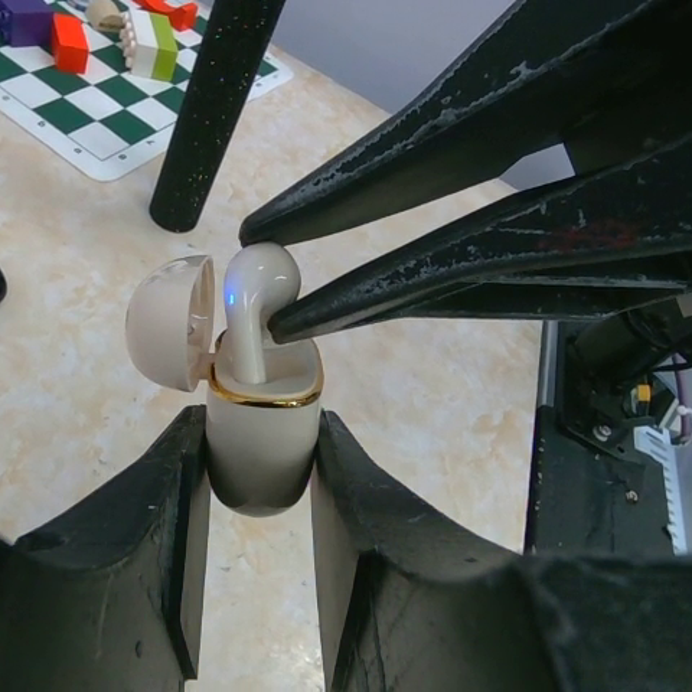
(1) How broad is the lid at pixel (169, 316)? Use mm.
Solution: ~16 mm.
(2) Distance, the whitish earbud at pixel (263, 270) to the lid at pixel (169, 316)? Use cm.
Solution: ~1.9 cm.
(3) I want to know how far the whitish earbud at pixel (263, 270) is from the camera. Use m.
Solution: ~0.115 m.
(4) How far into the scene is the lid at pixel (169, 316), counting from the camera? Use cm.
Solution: ~11.1 cm.
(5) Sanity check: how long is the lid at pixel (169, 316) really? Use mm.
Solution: ~23 mm.
